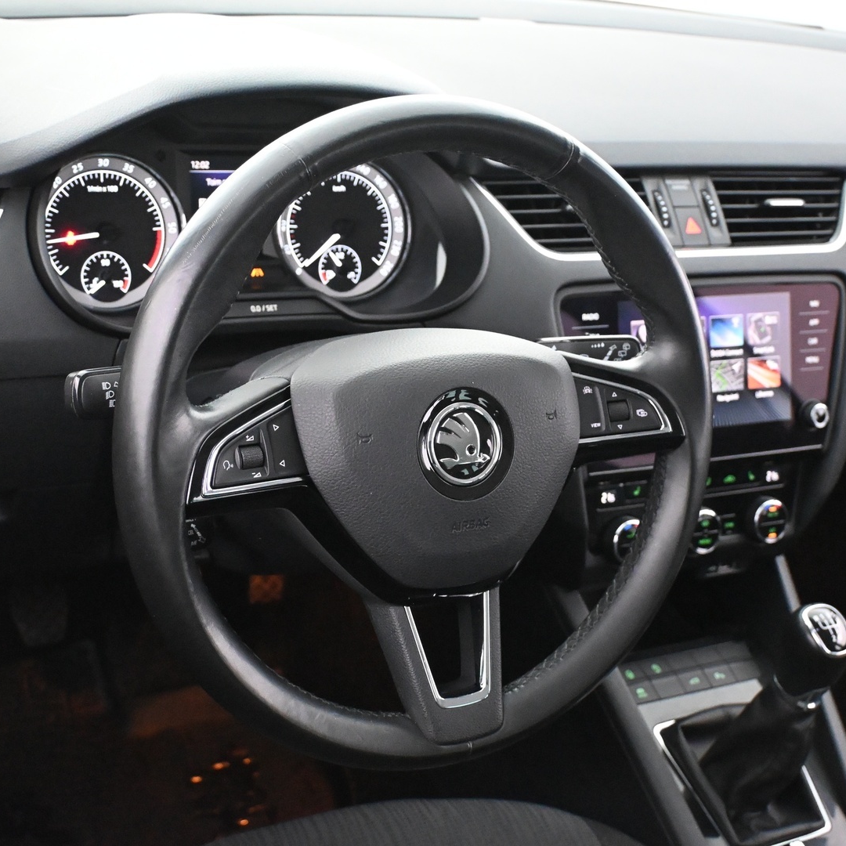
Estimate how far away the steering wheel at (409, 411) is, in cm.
76.4
